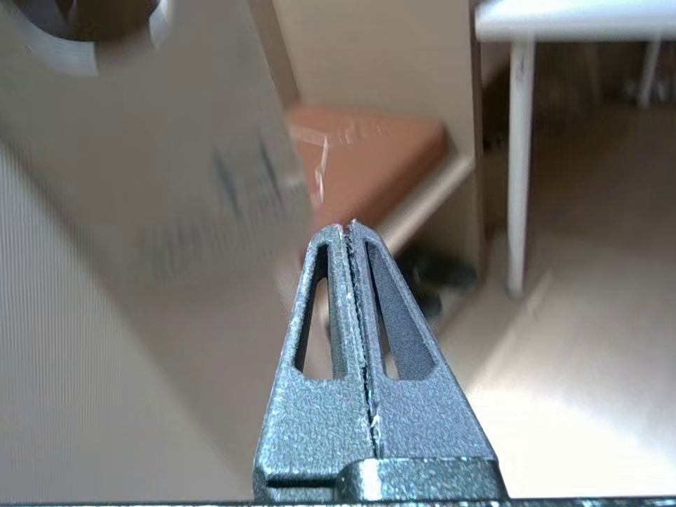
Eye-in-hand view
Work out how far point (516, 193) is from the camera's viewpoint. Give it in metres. 1.030
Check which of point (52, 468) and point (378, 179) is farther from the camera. point (378, 179)
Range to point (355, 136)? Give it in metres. 1.038
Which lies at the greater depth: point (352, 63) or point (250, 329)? point (352, 63)
